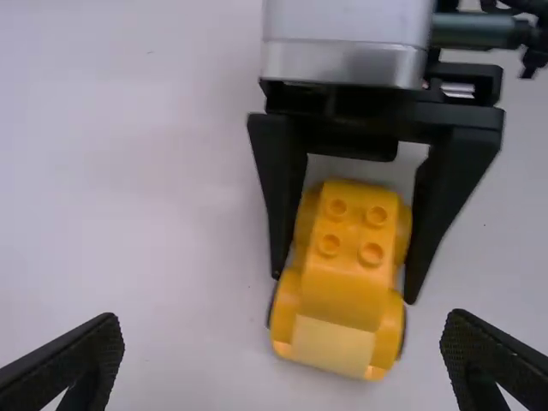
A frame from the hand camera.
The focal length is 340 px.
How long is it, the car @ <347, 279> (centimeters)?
8.8 centimeters
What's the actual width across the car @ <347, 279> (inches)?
2.0 inches
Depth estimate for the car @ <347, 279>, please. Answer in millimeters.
138 millimeters
